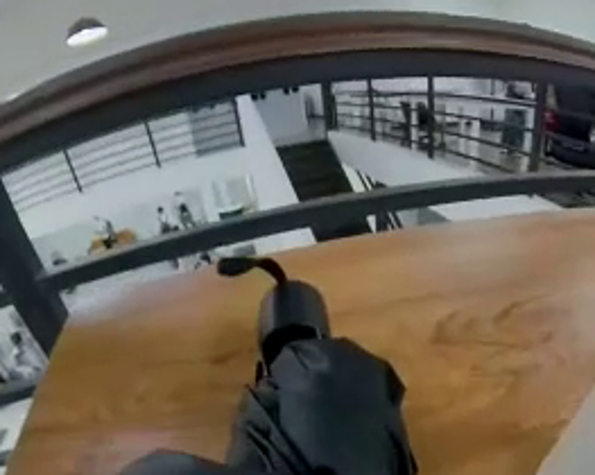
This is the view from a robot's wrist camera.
How far does the camera sit from the spot at 23,177?
approx. 5440 millimeters
in the picture how much farther away the spot at 299,109 is than the spot at 417,358
approx. 7452 millimeters
Using depth, how far is the spot at 82,374 from the spot at 57,439?
approx. 60 millimeters
is the spot at 57,439 more distant from the lens than the spot at 64,283
(Y/N)
N
Looking at this photo, what's the depth of the spot at 82,374?
approx. 214 millimeters
Give the 3D distance separating the spot at 417,358 and the spot at 23,177.
approx. 7395 millimeters
